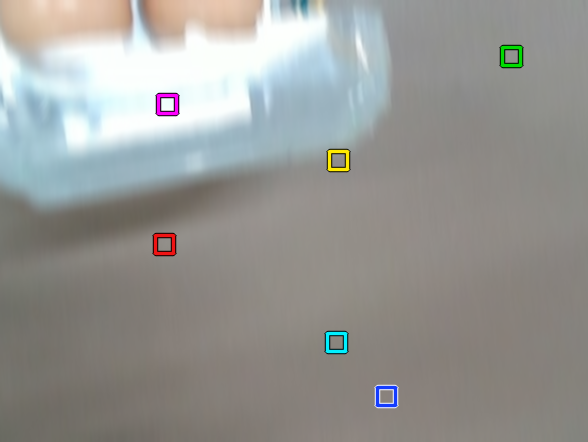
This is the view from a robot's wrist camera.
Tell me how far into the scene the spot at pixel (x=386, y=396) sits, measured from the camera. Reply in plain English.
Its depth is about 12.3 in.
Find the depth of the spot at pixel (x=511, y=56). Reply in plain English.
Approximately 12.1 in.
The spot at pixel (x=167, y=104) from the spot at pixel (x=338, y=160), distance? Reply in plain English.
4.1 in
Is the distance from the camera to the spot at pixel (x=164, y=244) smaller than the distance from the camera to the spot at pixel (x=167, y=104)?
no
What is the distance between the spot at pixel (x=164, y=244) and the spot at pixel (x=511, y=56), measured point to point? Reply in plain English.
Around 7.5 in, point to point.
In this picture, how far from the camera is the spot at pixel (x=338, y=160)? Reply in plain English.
Approximately 11.3 in.
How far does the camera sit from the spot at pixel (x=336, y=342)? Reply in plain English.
11.8 in.
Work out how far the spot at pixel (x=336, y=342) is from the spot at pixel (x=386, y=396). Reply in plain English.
My estimate is 1.7 in.
